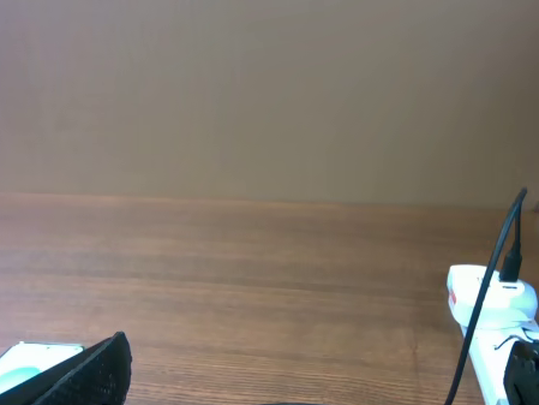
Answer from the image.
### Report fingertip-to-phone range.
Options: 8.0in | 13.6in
13.6in

